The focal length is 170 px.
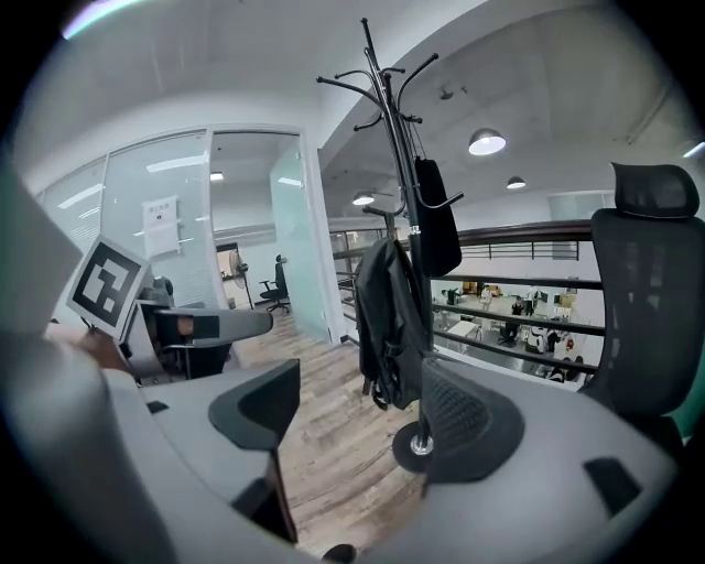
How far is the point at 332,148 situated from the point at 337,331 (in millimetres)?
1976

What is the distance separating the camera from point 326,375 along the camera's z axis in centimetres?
127.9

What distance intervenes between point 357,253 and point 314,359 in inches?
43.91

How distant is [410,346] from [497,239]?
0.61 metres

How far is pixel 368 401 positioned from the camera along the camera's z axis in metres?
0.94

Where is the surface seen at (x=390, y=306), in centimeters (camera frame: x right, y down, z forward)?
(7.4, 6.0, 36.2)

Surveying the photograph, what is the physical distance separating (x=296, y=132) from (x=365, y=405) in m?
2.46

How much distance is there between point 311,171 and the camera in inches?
57.22

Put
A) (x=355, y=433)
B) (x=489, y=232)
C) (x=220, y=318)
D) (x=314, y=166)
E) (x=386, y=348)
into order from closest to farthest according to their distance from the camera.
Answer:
(x=220, y=318) → (x=386, y=348) → (x=489, y=232) → (x=355, y=433) → (x=314, y=166)

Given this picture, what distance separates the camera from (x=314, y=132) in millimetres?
1417

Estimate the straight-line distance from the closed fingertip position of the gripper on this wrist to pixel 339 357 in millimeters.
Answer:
1578

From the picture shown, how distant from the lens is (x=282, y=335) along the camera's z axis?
7.318 feet

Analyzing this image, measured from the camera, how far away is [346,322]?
189.8 cm

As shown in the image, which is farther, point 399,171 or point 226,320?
point 399,171

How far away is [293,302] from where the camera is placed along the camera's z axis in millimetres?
2281

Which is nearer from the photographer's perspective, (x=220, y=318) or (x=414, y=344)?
(x=220, y=318)

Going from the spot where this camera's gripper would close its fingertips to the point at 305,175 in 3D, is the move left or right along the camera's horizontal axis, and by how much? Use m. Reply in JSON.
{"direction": "left", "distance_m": 0.491}

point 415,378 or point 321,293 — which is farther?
point 321,293

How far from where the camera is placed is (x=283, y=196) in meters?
1.85

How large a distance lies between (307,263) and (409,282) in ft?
4.89

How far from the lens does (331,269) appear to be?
5.404 ft

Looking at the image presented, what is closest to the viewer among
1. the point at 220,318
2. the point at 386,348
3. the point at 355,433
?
the point at 220,318

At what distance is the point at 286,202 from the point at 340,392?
203.7 centimetres

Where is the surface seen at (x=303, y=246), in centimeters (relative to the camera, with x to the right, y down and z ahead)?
(-57.2, -35.8, 171.5)

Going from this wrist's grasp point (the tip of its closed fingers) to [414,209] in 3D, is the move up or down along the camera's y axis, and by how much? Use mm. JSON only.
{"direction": "up", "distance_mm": 235}

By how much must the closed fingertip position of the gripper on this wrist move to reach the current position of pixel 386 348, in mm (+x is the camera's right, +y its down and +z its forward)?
(71, 98, 240)

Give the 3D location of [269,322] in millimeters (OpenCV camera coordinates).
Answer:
(-87, 42, 151)
